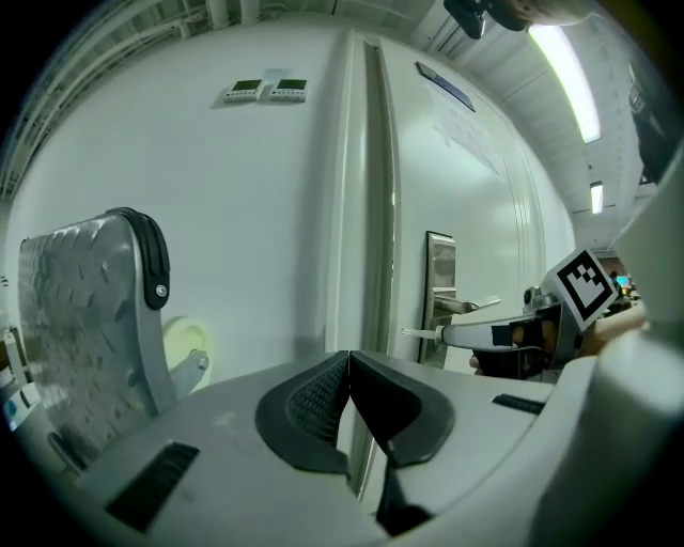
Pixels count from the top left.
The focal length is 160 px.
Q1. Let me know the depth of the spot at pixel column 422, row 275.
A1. about 26.2 cm

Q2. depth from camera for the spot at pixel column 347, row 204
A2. about 25.0 cm

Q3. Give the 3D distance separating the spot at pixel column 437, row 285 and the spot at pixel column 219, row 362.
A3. about 40.1 cm

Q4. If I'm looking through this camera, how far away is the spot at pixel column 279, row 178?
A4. about 24.2 cm

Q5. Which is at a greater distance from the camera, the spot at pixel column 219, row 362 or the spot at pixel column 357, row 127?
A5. the spot at pixel column 357, row 127

